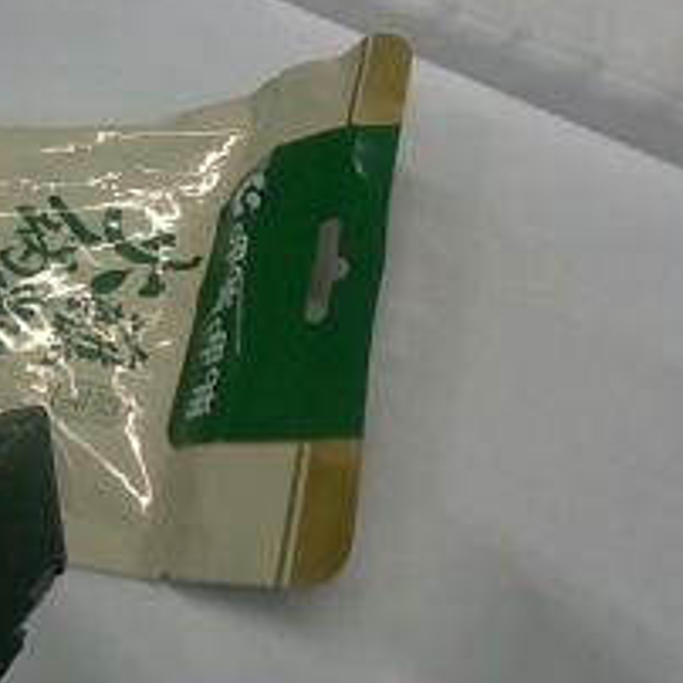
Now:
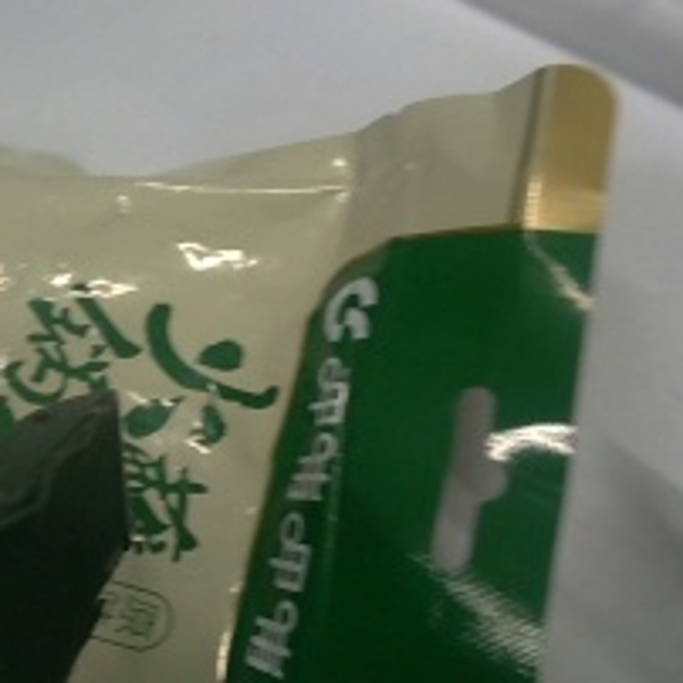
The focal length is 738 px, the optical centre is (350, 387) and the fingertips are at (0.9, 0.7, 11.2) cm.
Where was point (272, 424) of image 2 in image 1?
[198, 277]
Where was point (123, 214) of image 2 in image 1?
[85, 150]
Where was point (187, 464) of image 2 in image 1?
[138, 309]
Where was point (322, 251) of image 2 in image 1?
[231, 169]
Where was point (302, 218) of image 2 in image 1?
[217, 150]
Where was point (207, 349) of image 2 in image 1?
[150, 238]
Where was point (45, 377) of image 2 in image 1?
[30, 257]
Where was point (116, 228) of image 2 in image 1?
[80, 159]
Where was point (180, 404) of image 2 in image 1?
[130, 272]
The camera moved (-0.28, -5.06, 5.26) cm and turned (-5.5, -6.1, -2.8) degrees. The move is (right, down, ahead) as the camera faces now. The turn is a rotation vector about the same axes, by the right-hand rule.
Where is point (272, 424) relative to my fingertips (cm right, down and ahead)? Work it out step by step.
Match in image 1: (198, 277)
Lens distortion: small
Corrected for the turn = (198, 277) rotated by (5.5, 6.1, 2.8) degrees = (284, 200)
Disparity in y = 200 - 424 = -224 px
Pixels from centre = 200 - 387 = -187 px
Depth = (focal length * move down - pixels from centre * move ahead) / disparity = (738 * (-5.06) - (-187) * 5.26) / (-224) = (-3734.28 - (-983.62)) / (-224) = -2750.66 / (-224) = 12.3 cm
Right of the camera = (x - centre x) * depth / focal length = (272 - 350) * 12.3 / 738 = -1.3 cm
Down from the camera = (y - centre y) * depth / focal length = (424 - 387) * 12.3 / 738 = 0.6 cm
From the fingertips = (right, down, depth) - fingertips = (-1.3, 0.6, 12.3) - (0.9, 0.7, 11.2) = (-2.2, -0.1, 1.1) cm
Between the fingers? maybe
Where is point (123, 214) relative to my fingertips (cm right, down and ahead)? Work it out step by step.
Match in image 1: (85, 150)
Lens distortion: small
Corrected for the turn = (85, 150) rotated by (5.5, 6.1, 2.8) degrees = (176, 67)
Disparity in y = 67 - 214 = -147 px
Pixels from centre = 67 - 387 = -320 px
Depth = (focal length * move down - pixels from centre * move ahead) / disparity = (738 * (-5.06) - (-320) * 5.26) / (-147) = (-3734.28 - (-1683.2)) / (-147) = -2051.08 / (-147) = 14.0 cm
Right of the camera = (x - centre x) * depth / focal length = (123 - 350) * 14.0 / 738 = -4.3 cm
Down from the camera = (y - centre y) * depth / focal length = (214 - 387) * 14.0 / 738 = -3.3 cm
From the fingertips = (right, down, depth) - fingertips = (-4.3, -3.3, 14.0) - (0.9, 0.7, 11.2) = (-5.2, -4.0, 2.8) cm
Between the fingers? no
